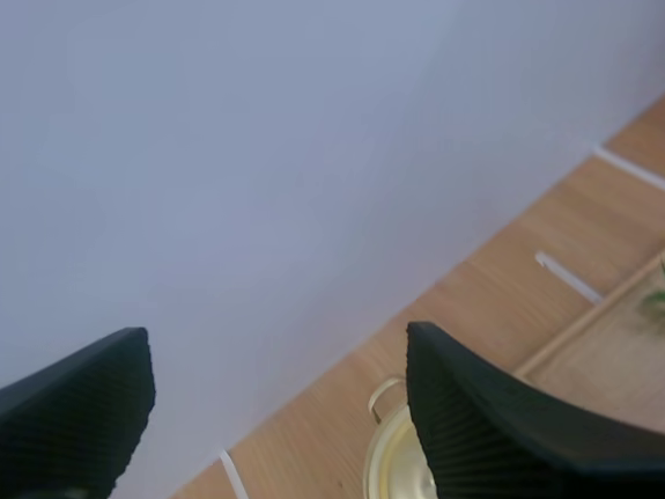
Question: How far does the camera sit from pixel column 295, row 248?
a) 395 millimeters
b) 130 millimeters
c) 226 millimeters
Answer: a

Question: Estimate, in the real 3D scene, the distance from pixel column 345, row 439 to pixel column 96, row 110.
a) 282 millimeters
b) 929 millimeters
c) 419 millimeters
d) 624 millimeters
Answer: c

Question: For this image, determine the depth of pixel column 656, row 323.
a) 885 millimeters
b) 627 millimeters
c) 445 millimeters
d) 1249 millimeters
Answer: c

Question: For this image, determine the depth of pixel column 345, row 439.
a) 508 millimeters
b) 858 millimeters
Answer: a

Question: Next, the distance between pixel column 492, row 184 and pixel column 295, row 248.
a) 245 millimeters
b) 170 millimeters
Answer: a

Question: Of pixel column 211, row 353 and pixel column 492, row 184, which one is farther from the camera?
a) pixel column 211, row 353
b) pixel column 492, row 184
Answer: b

Question: So how far is pixel column 205, row 374 from pixel column 211, row 353?
a) 52 millimeters
b) 16 millimeters
c) 96 millimeters
d) 29 millimeters
Answer: d

